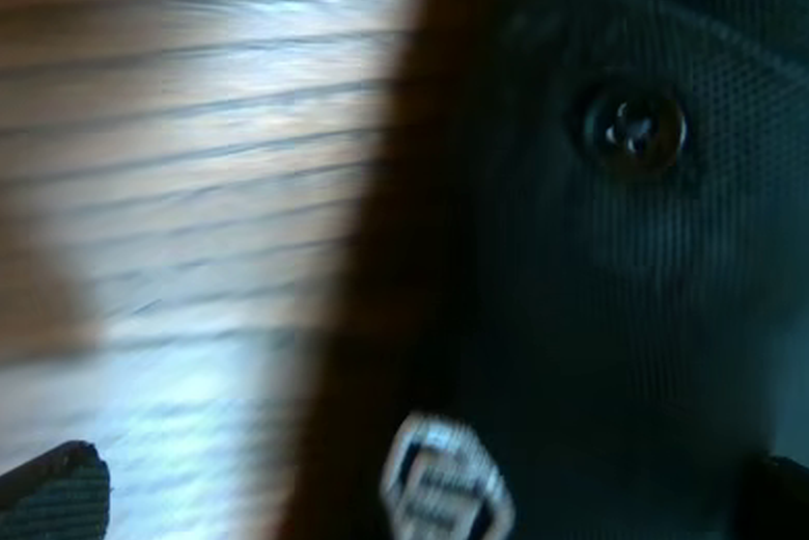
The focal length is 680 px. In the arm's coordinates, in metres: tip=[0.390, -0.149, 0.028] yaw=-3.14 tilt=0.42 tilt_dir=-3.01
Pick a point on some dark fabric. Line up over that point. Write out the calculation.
Dark fabric: pixel (660, 347)
Where the gripper would land: (408, 456)
Offset right in the image ≈ 0.033 m
Offset up in the image ≈ 0.019 m
Image right, in the arm's axes = (cos(yaw), sin(yaw)) = (cos(-3.14), sin(-3.14)) = (-1.000, -0.002)
Image up, in the arm's axes = (-sin(yaw), cos(yaw)) = (0.002, -1.000)
Move = offset right × image right + offset up × image up = 0.033 × (-1.000, -0.002) + 0.019 × (0.002, -1.000) = (-0.033, -0.019) m
Target = tip + move = (0.390, -0.149) + (-0.033, -0.019) = (0.357, -0.168) m
Length of the move = √((-0.033)² + (-0.019)²) = 0.038 m
Lined up already (within 0.02 m)? 0.038 ≥ 0.02, so no
